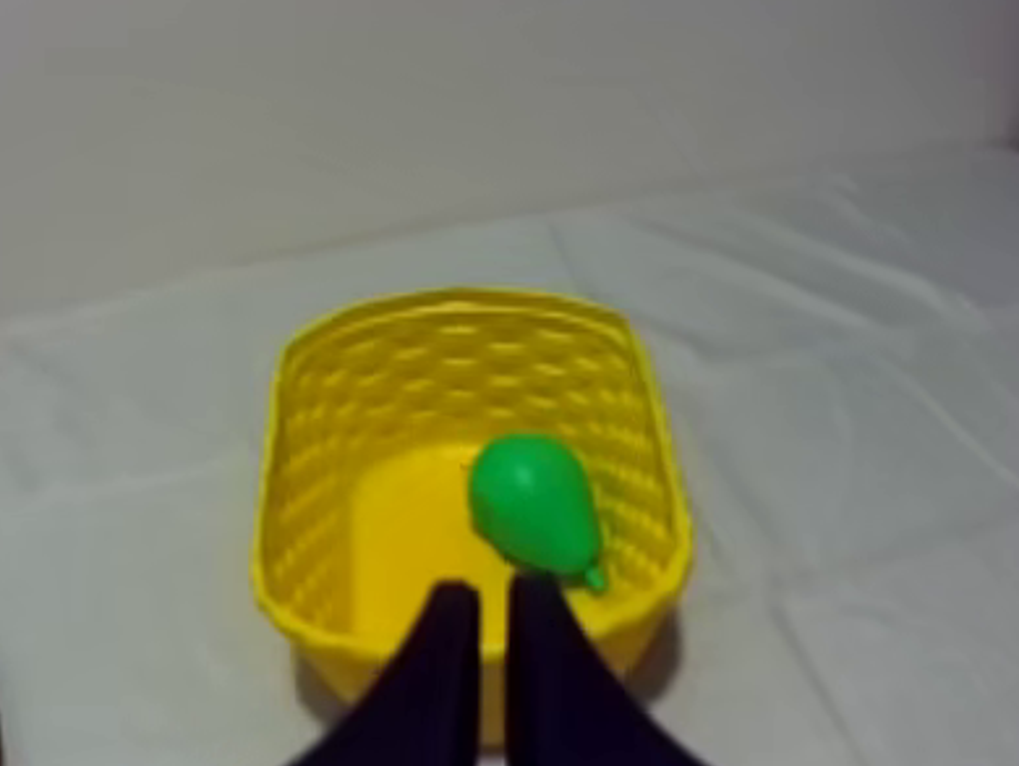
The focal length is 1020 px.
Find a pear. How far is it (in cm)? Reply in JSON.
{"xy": [534, 503], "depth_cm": 50.1}
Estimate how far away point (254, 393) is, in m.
0.61
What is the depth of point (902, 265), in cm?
70.5
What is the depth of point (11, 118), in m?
0.58
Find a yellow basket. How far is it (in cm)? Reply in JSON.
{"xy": [312, 482], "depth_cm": 49.5}
